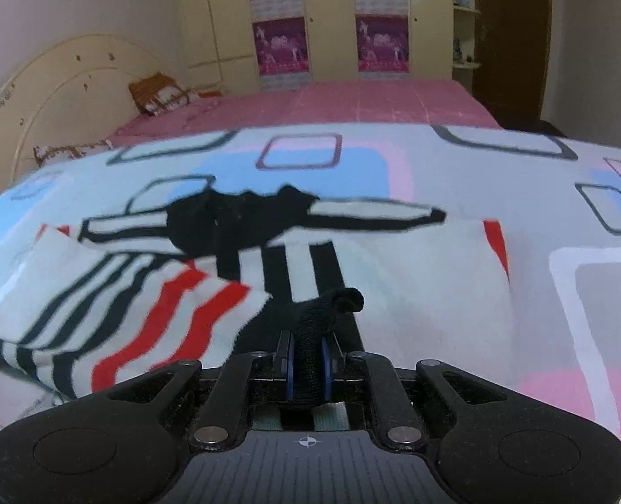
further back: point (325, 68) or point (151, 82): point (325, 68)
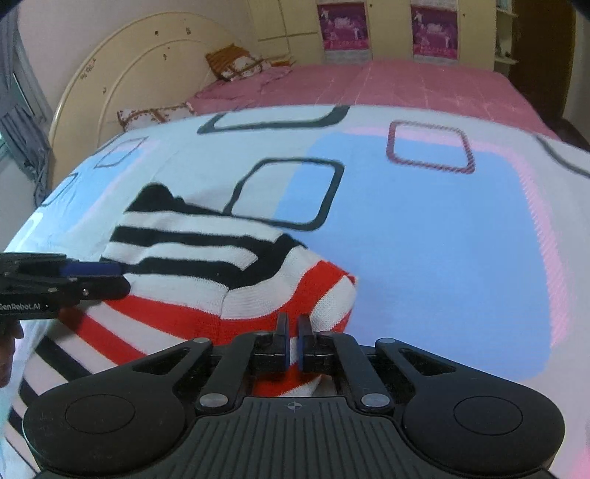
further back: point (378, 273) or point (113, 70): point (113, 70)
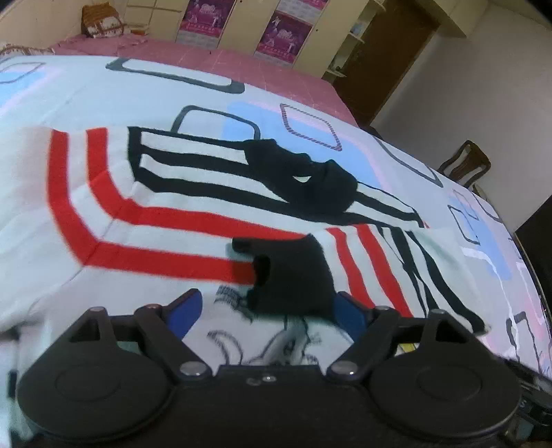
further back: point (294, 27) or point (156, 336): point (294, 27)
